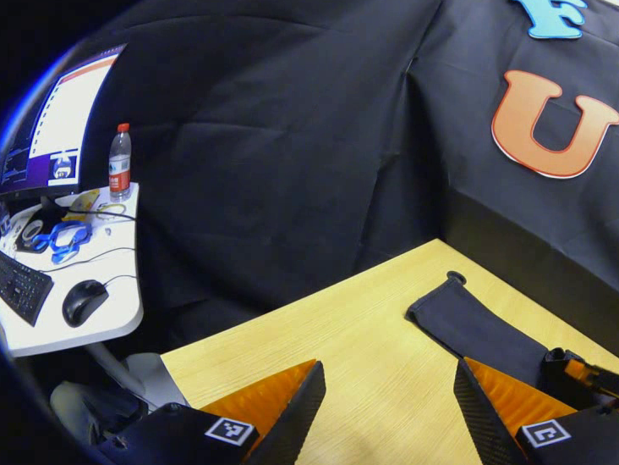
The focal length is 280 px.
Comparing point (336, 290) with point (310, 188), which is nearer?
point (336, 290)

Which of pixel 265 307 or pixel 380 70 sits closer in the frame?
pixel 380 70

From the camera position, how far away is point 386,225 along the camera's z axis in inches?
32.59

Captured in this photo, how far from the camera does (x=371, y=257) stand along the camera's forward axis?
87.5 centimetres

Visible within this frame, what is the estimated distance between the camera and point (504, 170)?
502mm

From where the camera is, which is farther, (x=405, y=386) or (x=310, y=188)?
(x=310, y=188)

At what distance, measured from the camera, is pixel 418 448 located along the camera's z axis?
0.21 metres

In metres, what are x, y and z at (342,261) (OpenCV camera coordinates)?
(0.108, 0.107, 0.878)

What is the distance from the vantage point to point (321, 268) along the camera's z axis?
90.8 centimetres

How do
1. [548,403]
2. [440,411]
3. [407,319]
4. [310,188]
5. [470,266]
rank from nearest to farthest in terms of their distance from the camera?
[548,403], [440,411], [407,319], [470,266], [310,188]

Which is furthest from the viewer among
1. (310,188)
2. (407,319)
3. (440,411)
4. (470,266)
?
(310,188)

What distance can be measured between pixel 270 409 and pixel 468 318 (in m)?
0.48

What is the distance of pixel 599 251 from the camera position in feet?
1.05

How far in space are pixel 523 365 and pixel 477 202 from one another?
1.480 ft

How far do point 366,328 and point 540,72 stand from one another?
77.2 cm

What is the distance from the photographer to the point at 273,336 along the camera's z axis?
376 millimetres

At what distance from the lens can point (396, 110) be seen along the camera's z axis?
0.71 m

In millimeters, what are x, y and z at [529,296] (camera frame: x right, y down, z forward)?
(543, 178, 494)

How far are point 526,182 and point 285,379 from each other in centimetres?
64.3

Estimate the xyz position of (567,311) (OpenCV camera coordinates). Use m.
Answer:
(0.602, 0.209, 0.397)

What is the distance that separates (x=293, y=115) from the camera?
0.69m

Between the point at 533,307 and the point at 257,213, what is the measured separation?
81.7 centimetres

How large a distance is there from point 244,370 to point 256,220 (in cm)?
56.5
